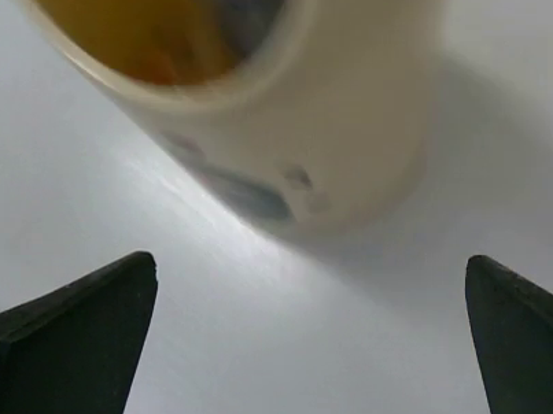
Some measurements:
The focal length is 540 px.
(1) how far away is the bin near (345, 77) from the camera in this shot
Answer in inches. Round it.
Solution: 8 in
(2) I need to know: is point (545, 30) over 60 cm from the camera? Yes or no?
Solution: No
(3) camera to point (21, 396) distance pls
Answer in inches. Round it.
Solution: 4 in
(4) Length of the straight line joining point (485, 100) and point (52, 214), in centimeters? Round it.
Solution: 40 cm
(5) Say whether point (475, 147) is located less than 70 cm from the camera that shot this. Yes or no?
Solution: Yes
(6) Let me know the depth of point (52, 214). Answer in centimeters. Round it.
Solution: 50 cm
